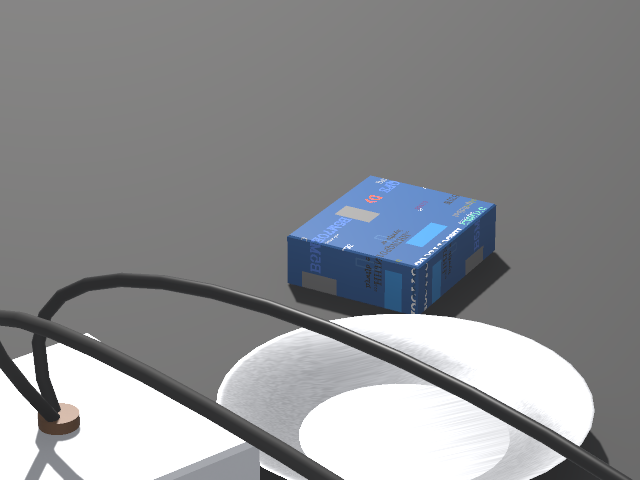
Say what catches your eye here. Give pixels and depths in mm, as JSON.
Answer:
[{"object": "plate", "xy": [404, 411], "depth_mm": 1004}]

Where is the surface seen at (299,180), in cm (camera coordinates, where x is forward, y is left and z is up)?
(123.5, 1.1, 3.2)

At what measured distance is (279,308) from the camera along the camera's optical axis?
31.76 inches

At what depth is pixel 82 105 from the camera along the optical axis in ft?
4.365

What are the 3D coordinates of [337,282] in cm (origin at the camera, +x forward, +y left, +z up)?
(110.8, -0.8, -2.0)

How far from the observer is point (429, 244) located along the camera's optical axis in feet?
3.617

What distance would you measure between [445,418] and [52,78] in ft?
1.507

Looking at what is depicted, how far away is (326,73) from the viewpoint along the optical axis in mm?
1374

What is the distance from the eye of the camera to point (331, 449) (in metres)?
0.976

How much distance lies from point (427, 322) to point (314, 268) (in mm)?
87

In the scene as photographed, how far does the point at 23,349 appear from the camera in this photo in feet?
3.494

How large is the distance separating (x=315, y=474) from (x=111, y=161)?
0.650m

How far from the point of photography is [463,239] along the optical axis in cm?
111.8

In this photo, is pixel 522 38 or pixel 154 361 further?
pixel 522 38

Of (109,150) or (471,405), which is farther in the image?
(109,150)

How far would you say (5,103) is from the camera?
133.4 centimetres

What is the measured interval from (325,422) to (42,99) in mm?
411

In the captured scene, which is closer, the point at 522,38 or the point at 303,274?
the point at 303,274
